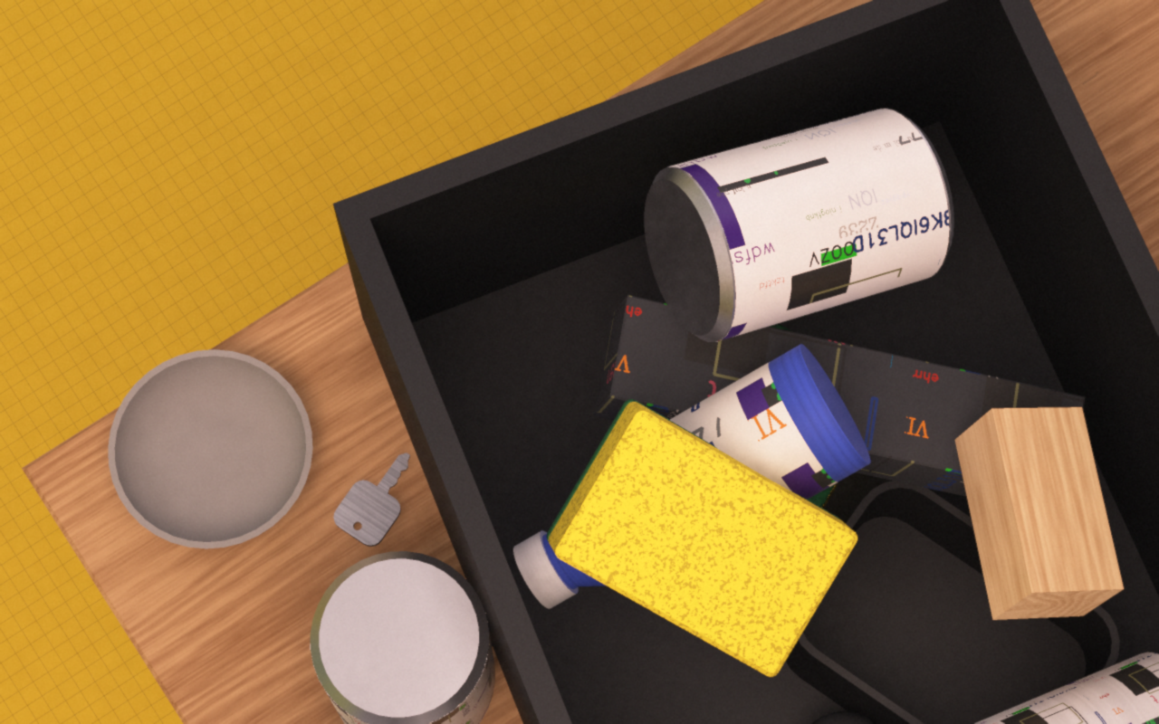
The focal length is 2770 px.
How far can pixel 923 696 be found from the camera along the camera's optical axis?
1240 mm

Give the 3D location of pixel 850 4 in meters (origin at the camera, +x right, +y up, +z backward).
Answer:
(0.130, 0.172, -1.332)

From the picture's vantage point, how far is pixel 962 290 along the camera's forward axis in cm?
129.2

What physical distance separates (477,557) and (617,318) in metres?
0.14

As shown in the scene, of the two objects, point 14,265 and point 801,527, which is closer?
point 801,527

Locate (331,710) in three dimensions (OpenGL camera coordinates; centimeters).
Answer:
(-11.1, -15.7, -124.3)

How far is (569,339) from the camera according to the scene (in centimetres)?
128.5

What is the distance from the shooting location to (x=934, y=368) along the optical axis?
1176 mm

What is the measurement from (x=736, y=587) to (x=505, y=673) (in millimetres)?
166

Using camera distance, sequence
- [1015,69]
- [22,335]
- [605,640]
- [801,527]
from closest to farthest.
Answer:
[801,527], [1015,69], [605,640], [22,335]

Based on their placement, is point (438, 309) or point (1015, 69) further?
point (438, 309)

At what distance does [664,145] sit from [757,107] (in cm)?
4.3

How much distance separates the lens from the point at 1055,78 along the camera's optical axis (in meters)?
1.14

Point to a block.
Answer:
[1038,513]

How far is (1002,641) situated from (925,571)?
4.6cm

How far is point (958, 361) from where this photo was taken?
1.28 meters

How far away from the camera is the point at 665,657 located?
1247 millimetres

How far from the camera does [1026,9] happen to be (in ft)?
3.77

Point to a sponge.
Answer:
[700,538]
